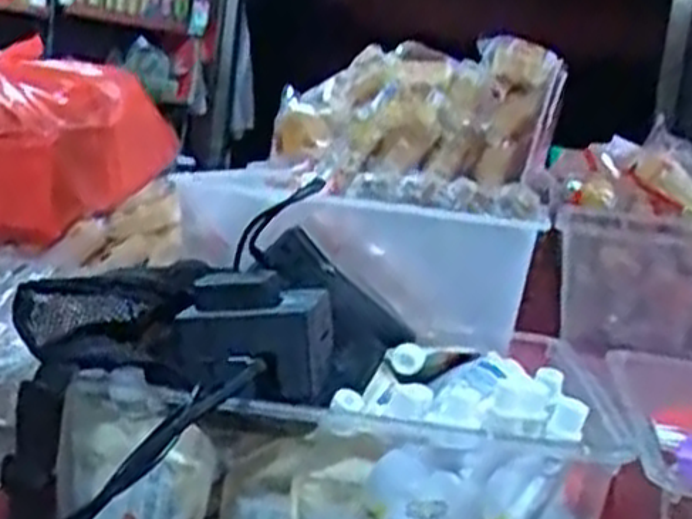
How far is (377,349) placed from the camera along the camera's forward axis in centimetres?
64.0

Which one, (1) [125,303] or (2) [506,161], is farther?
(2) [506,161]

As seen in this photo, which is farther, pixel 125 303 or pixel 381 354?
pixel 381 354

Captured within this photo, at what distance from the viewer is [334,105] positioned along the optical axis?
116.2 cm

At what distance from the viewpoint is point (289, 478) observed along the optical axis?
52.5 cm

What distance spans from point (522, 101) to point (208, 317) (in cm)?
64.3

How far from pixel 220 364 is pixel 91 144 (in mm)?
393

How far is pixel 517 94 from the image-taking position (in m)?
1.101

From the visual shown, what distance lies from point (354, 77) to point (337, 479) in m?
0.747

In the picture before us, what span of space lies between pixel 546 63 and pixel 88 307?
2.441 ft

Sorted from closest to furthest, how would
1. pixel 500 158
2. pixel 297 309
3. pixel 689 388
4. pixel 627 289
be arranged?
pixel 297 309 → pixel 689 388 → pixel 627 289 → pixel 500 158

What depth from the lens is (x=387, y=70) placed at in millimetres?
1189

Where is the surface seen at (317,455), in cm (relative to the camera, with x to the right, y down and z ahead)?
(-1.4, 9.7, 51.4)

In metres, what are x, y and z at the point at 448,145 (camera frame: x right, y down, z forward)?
(0.109, -0.121, 1.110)

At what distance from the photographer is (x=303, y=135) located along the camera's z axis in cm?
110.1

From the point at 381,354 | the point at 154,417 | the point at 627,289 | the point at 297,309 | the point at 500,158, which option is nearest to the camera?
the point at 154,417

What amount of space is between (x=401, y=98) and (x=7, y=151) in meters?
0.457

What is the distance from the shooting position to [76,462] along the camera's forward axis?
1.749 feet

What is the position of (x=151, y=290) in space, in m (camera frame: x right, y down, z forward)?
(-0.102, 0.016, 0.544)

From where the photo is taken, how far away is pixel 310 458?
515mm

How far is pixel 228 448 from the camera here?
542 mm

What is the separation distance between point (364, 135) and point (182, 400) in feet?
2.219
